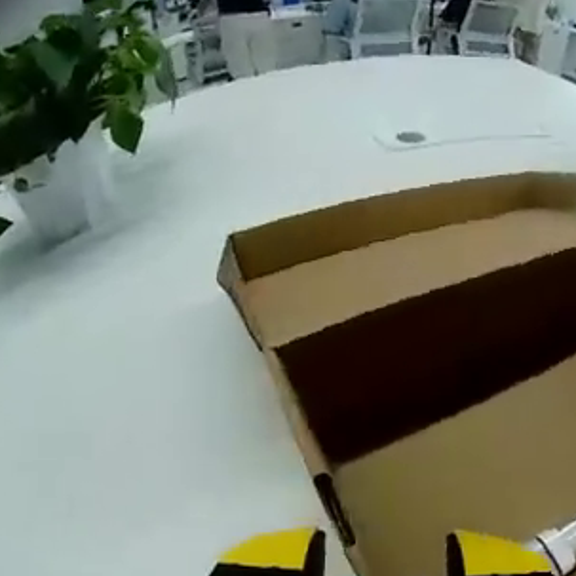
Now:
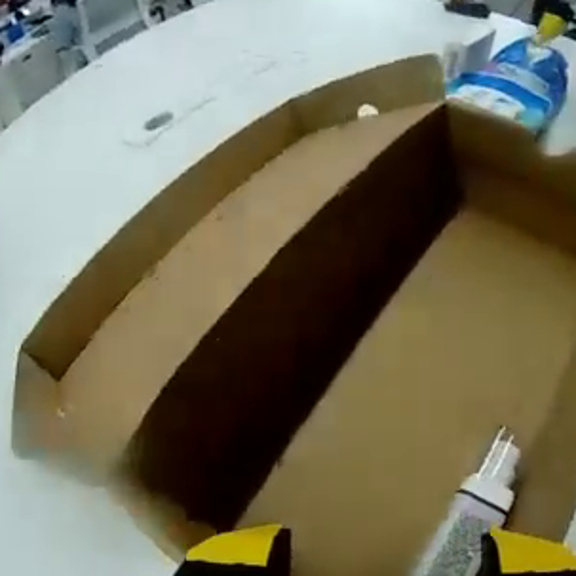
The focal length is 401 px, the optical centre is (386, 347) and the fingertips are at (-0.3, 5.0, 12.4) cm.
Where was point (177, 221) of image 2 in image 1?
[407, 219]
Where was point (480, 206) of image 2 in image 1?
out of view
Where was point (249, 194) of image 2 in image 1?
[474, 229]
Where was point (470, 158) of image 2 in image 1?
out of view
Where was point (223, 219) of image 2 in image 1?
[440, 235]
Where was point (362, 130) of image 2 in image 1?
out of view
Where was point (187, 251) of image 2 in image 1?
[399, 243]
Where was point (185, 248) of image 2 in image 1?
[401, 240]
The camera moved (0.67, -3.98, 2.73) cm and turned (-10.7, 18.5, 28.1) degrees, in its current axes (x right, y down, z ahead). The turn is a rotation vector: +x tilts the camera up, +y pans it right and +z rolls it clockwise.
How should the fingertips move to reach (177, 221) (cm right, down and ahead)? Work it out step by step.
Same point in image 1: (407, 219)
Lens distortion: too large to triangulate
Depth by eye: about 25.9 cm
Right of the camera: about -15.6 cm
Down from the camera: about -9.4 cm
From the fingertips = (right, down, depth) - fingertips = (-15.6, -9.4, 25.9) - (-0.3, 5.0, 12.4) = (-15.3, -14.4, 13.5) cm
Between the fingers? no
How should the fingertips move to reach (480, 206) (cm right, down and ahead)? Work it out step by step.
Same point in image 1: out of view, so can't triangulate
Depth by eye: about 29.2 cm
Right of the camera: about 7.2 cm
Down from the camera: about -10.9 cm
From the fingertips = (right, down, depth) - fingertips = (7.2, -10.9, 29.2) - (-0.3, 5.0, 12.4) = (7.5, -15.9, 16.8) cm
Between the fingers? no
